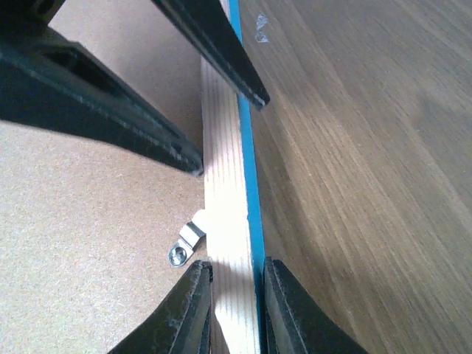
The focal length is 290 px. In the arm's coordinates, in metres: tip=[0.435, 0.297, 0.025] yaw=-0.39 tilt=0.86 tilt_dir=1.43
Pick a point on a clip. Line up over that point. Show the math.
Clip: at (185, 247)
Spot straight below the gripper: (238, 277)
Gap right in the picture ≈ -0.022 m
Gap up in the picture ≈ 0.011 m
Picture right, in the arm's axes = (cos(yaw), sin(yaw)) = (cos(-0.39), sin(-0.39)) = (0.925, -0.380)
Picture up, in the arm's axes = (-sin(yaw), cos(yaw)) = (0.380, 0.925)
Move = gap right * picture right + gap up * picture up = -0.022 * (0.925, -0.380) + 0.011 * (0.380, 0.925) = (-0.016, 0.019) m
Goal = tip + move = (0.435, 0.297) + (-0.016, 0.019) = (0.419, 0.316) m
Length of the move = sqrt((-0.016)^2 + 0.019^2) = 0.025 m
Lined up before the move (within 0.02 m)? 0.025 >= 0.02, so no
